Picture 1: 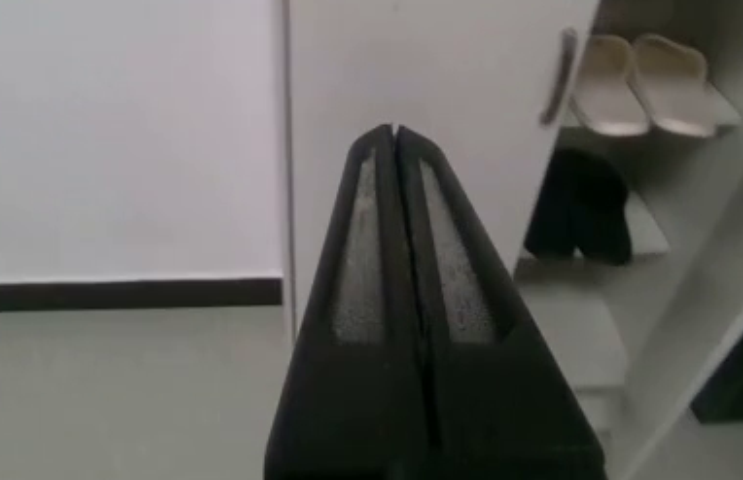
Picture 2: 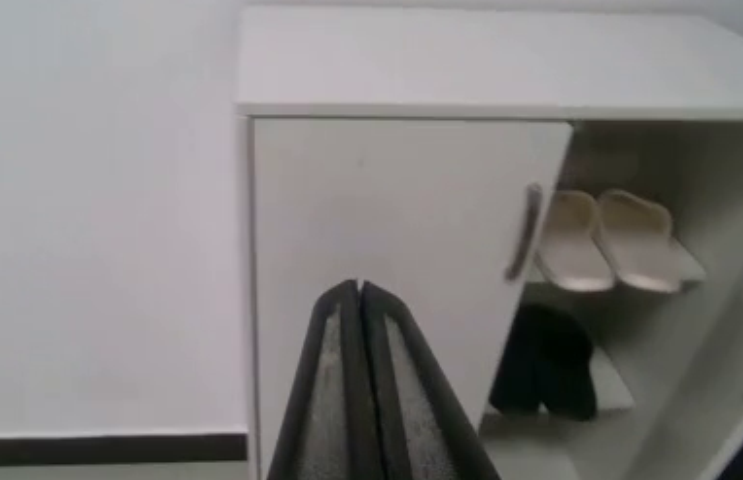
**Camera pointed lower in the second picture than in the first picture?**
no

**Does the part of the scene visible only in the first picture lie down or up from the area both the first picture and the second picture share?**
down

